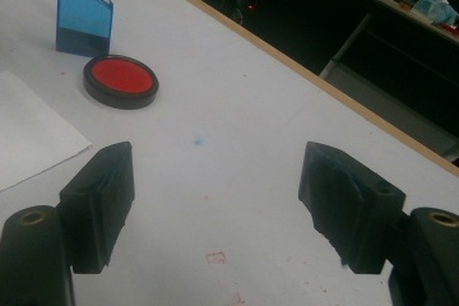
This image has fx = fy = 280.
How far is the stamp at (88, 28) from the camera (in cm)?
24.9
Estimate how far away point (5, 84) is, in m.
0.219
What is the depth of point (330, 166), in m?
0.081
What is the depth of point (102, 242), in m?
0.071
